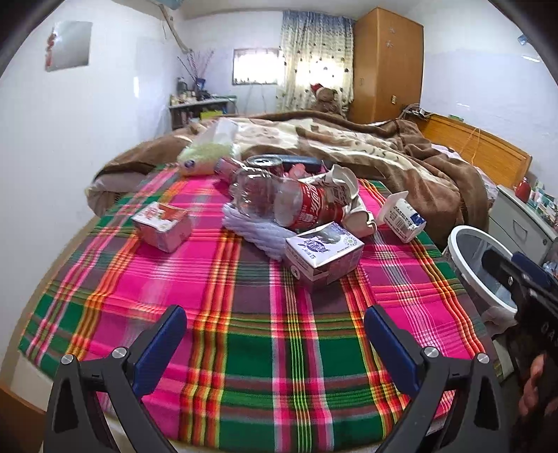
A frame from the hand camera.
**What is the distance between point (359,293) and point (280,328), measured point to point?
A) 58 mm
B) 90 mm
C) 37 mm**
B)

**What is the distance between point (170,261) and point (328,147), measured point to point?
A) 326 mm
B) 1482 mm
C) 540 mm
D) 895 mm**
D)

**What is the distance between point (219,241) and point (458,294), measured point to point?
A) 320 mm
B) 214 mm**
A)

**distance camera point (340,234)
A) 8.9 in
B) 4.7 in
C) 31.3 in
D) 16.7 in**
A)

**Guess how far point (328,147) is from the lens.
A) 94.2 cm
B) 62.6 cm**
A)

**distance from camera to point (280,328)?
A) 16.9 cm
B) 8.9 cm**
A)

